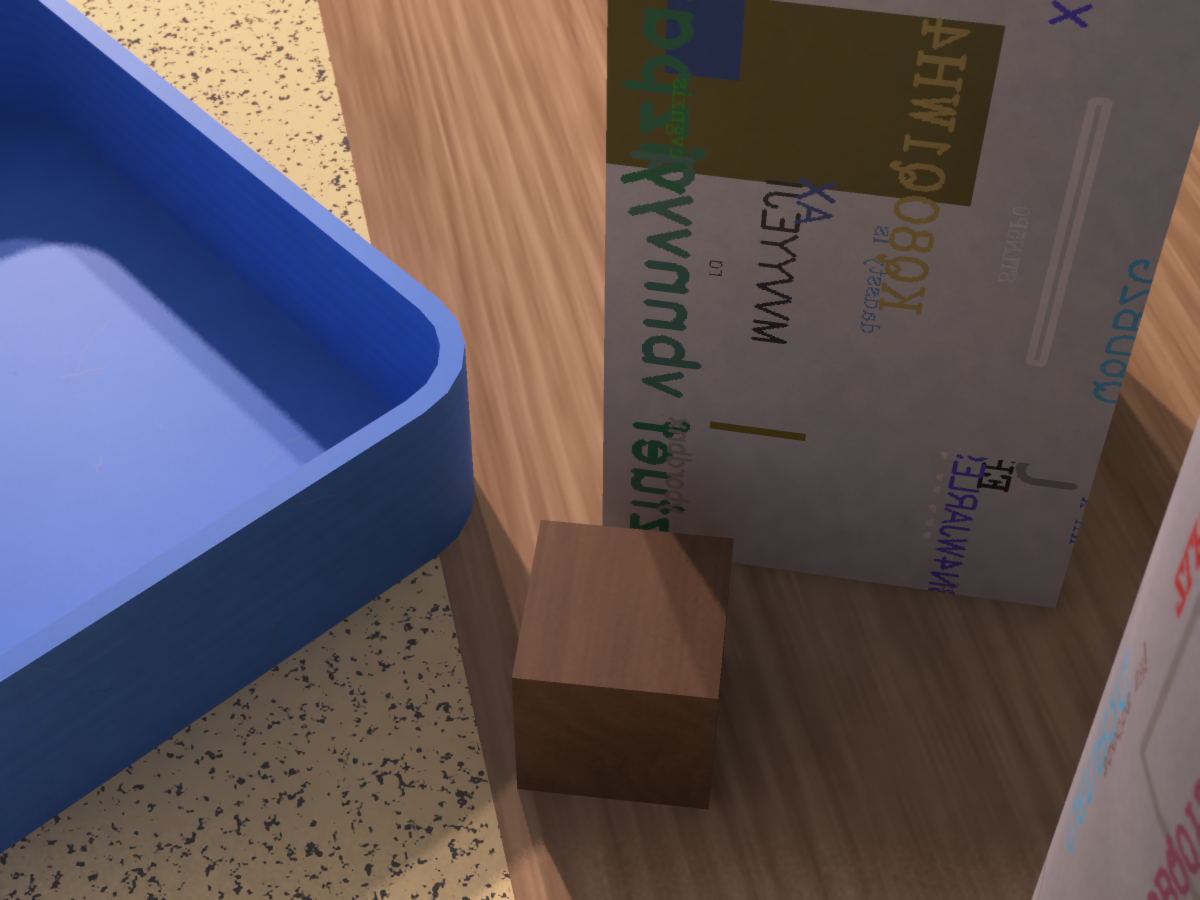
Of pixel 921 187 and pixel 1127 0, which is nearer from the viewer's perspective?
pixel 1127 0

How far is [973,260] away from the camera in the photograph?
25.9 centimetres

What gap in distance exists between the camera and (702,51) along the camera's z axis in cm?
24.2

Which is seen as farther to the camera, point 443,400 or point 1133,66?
point 443,400

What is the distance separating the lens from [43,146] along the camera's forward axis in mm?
382

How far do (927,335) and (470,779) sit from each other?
94 mm

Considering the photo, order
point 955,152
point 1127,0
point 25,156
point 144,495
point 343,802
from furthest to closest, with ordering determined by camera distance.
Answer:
point 25,156
point 144,495
point 343,802
point 955,152
point 1127,0

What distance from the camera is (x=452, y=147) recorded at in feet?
1.27

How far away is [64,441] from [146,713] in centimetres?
6.5

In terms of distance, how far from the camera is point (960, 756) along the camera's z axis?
292 millimetres

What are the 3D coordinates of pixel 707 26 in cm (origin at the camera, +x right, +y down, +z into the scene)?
(1.3, -5.3, 23.9)

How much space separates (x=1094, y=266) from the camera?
25.6 cm

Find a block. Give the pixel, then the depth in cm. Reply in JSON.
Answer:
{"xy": [621, 663], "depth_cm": 26.8}

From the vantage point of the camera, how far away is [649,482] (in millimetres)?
305

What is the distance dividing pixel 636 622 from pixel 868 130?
7.6 cm

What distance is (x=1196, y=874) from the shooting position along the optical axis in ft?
0.45

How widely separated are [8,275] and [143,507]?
0.215 ft

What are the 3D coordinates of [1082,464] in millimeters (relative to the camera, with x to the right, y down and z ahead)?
(71, 2, 284)
